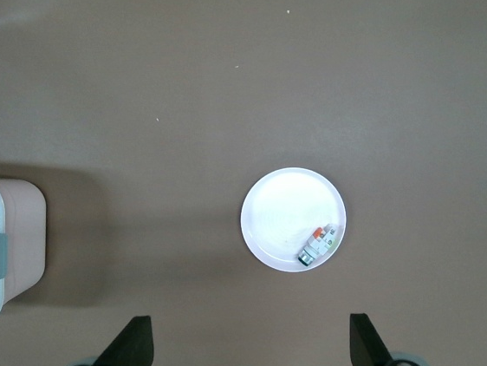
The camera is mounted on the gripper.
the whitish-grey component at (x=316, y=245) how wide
Roughly 39 millimetres.
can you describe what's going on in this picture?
a camera is looking down at a plain grey-brown surface with a round white plate on it, and a small whitish toy-like item with an orange bit sits near the plate's edge. part of a rounded pale pinkish-white object with a bluish-grey patch shows at the left, and two dark gripper fingers poke in at the bottom.
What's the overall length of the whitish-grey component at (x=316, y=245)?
Maybe 86 millimetres.
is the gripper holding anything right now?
no, nothing
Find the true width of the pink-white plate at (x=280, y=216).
About 187 millimetres across.
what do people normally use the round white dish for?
serving or holding food
